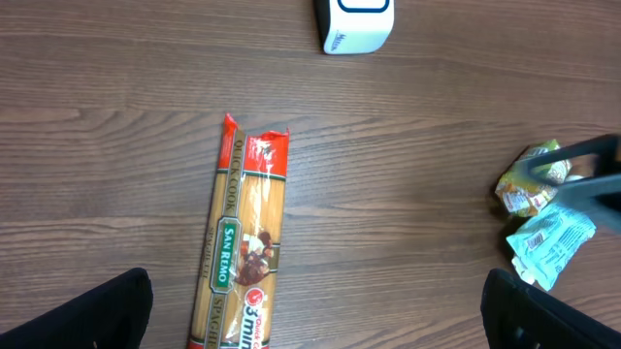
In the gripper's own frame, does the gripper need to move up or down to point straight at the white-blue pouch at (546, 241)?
down

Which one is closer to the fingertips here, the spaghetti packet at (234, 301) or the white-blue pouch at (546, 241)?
the spaghetti packet

